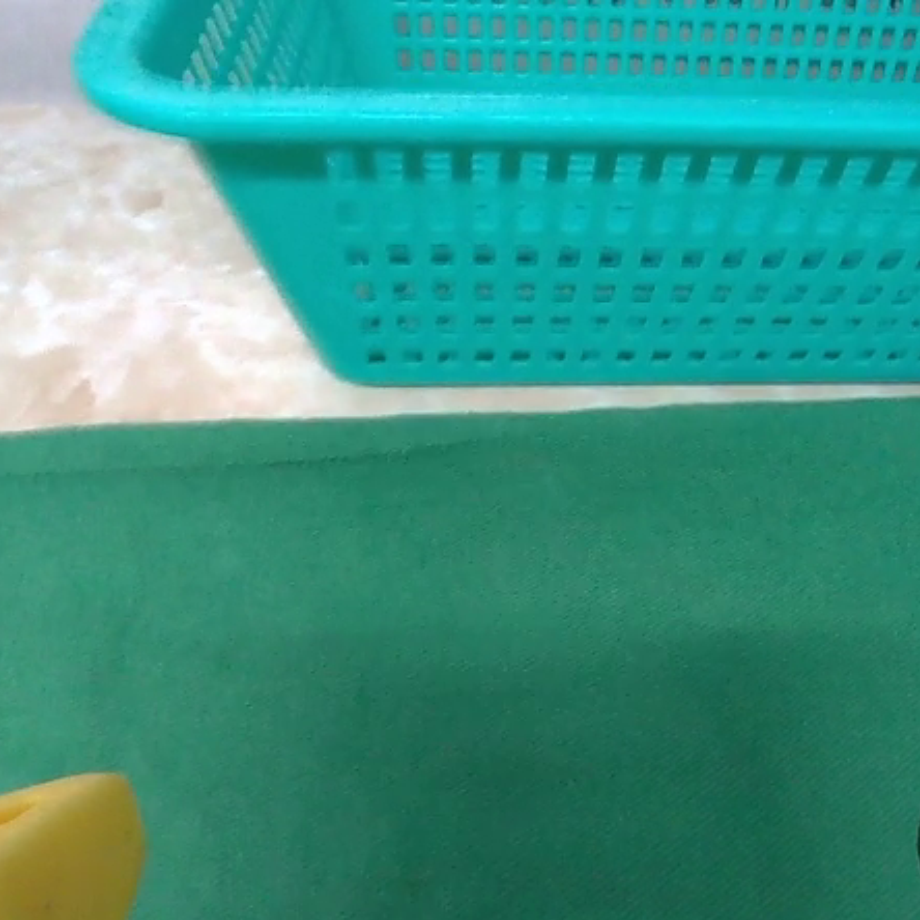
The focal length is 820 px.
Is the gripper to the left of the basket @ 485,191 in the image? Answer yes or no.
No.
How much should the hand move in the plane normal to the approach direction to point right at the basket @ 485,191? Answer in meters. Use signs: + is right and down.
(-0.01, -0.06)
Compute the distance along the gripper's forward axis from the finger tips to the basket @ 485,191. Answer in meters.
0.13
